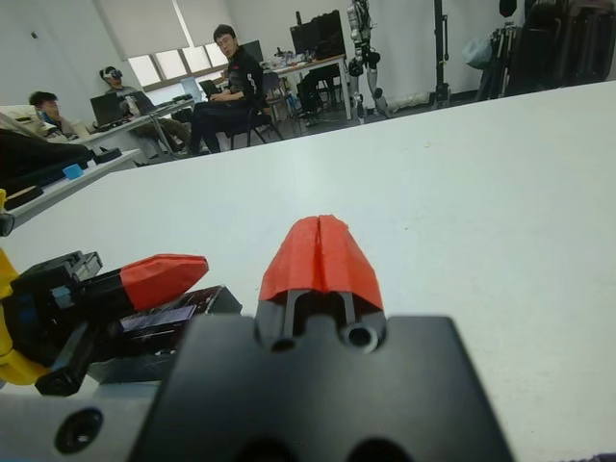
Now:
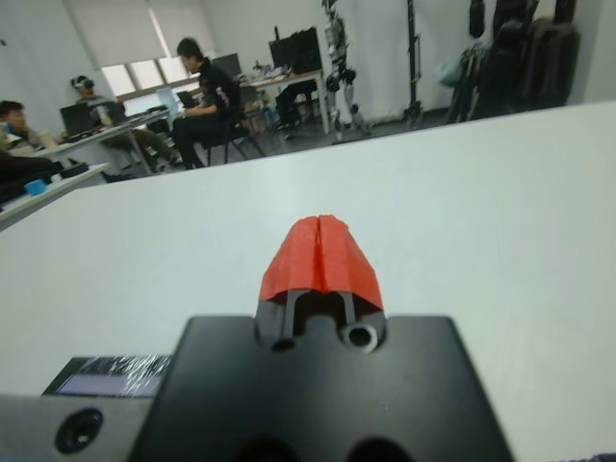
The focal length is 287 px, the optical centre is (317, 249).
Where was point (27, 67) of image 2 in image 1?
[58, 59]
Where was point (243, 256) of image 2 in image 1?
[264, 232]
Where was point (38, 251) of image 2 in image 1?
[74, 230]
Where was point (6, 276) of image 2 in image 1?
[44, 252]
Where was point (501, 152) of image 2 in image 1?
[532, 128]
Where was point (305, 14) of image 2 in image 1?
out of view
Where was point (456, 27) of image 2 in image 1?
[487, 5]
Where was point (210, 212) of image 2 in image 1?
[232, 192]
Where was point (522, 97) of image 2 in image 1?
[557, 78]
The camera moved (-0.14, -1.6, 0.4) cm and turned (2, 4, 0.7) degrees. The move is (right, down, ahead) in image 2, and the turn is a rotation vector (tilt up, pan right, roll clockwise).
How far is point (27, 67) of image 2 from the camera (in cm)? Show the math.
Same point in image 1: (58, 59)
Lens distortion: too large to triangulate
Depth ≈ 257.3 cm
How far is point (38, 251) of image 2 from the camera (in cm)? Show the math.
Same point in image 1: (74, 230)
Lens distortion: small
Corrected for the turn = (74, 230) rotated by (-2, -4, -0.7) degrees = (38, 242)
Shift in y = 242 - 251 = -9 px, too small to triangulate
Depth ≈ 49.0 cm
